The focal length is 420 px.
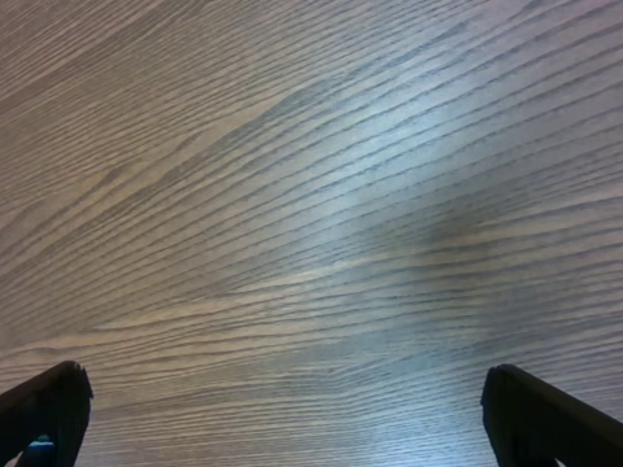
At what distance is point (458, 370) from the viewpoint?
0.930 ft

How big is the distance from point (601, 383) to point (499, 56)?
20.5 centimetres

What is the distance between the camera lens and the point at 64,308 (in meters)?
0.360

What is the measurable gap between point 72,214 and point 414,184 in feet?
0.915

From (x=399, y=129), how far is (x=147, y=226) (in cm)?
20.4

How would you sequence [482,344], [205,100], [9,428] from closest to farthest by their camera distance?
[9,428] < [482,344] < [205,100]

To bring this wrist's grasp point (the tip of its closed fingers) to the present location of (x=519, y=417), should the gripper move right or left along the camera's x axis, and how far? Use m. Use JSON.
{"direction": "right", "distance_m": 0.046}

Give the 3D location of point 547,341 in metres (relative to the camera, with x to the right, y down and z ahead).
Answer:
(0.145, 0.067, 0.268)

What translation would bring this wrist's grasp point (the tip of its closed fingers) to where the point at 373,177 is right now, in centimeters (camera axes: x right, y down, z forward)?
(4.6, -7.2, 18.5)

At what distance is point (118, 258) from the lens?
1.110ft

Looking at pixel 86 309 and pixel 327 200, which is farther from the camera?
pixel 86 309

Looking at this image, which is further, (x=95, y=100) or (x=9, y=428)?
(x=95, y=100)

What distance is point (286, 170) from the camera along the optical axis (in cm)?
29.4

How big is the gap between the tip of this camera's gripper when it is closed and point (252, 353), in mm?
235

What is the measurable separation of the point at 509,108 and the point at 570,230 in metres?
0.080

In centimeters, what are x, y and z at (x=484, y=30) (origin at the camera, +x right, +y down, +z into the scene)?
(10.2, -12.0, 25.3)

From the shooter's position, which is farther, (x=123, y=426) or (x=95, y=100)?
(x=123, y=426)

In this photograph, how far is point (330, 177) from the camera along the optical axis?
28.7cm

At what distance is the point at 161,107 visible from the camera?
31.0cm

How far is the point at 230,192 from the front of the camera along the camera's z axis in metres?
0.306

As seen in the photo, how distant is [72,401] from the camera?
8.5 cm

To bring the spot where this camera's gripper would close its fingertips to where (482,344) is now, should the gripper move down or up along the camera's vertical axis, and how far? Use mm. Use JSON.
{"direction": "down", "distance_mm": 37}

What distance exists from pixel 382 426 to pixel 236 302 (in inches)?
5.39

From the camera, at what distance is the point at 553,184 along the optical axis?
255 mm

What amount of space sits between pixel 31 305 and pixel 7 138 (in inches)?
5.98

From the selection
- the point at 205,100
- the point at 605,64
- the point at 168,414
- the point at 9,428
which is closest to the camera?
the point at 9,428

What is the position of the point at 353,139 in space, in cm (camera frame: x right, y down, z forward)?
(2.7, -6.2, 27.9)
